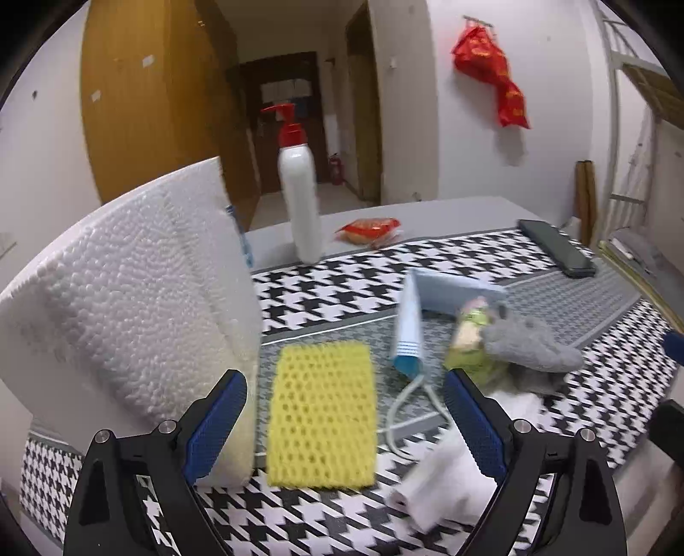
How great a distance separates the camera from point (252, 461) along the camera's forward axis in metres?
0.140

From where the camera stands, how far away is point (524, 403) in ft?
0.460

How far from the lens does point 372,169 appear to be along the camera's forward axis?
253.0 cm

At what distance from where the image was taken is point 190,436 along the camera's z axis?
0.062 meters

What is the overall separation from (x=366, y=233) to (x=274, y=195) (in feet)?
11.411

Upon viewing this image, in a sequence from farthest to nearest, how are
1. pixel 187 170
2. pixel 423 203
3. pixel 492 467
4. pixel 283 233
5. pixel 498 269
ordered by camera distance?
pixel 423 203 → pixel 283 233 → pixel 498 269 → pixel 187 170 → pixel 492 467

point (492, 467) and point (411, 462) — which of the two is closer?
point (492, 467)

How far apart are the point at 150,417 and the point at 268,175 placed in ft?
12.650

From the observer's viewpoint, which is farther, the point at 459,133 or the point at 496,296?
the point at 459,133

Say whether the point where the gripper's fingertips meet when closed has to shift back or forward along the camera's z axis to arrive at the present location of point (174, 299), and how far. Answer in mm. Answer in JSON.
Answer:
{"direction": "back", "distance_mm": 25}

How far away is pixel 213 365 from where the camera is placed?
13.2 cm

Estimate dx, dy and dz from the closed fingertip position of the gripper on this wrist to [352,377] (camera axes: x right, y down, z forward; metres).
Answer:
(0.007, 0.023, 0.054)

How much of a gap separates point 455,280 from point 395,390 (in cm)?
10.0

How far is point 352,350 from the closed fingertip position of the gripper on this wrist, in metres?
0.076

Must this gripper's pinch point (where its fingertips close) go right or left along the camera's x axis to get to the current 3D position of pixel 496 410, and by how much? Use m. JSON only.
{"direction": "right", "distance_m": 0.053}

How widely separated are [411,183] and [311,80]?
2.579 meters

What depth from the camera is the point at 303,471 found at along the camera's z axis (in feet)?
0.432

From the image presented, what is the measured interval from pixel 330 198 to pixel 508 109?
2327 millimetres

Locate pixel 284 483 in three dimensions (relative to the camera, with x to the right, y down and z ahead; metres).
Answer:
(-0.036, 0.112, 0.127)

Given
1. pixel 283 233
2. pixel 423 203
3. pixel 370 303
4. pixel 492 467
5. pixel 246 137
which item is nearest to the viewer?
pixel 492 467

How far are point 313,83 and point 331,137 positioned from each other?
875 mm

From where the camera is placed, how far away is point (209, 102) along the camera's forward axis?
4.441 feet

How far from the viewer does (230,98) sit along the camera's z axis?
197.6 centimetres

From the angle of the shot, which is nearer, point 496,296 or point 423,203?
point 496,296

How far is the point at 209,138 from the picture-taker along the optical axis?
140.2 centimetres

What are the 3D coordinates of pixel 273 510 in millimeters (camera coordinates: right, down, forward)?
(-42, 128, 116)

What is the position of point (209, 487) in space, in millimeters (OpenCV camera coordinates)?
(-89, 127, 124)
